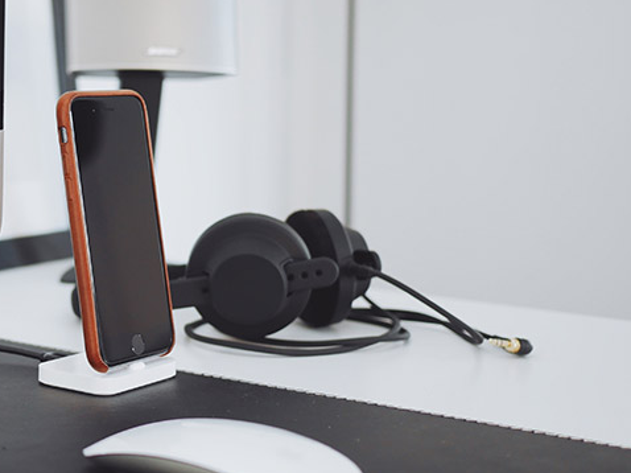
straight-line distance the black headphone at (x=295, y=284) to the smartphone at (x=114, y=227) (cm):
15.1
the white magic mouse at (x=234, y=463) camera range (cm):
65.8
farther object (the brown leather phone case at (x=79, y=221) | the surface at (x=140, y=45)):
surface at (x=140, y=45)
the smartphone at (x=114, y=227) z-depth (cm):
81.5
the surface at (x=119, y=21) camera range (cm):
120.8
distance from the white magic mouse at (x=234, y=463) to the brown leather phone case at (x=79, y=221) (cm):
18.0
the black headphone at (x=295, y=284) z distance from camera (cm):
92.3
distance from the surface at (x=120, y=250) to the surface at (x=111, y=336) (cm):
4.3
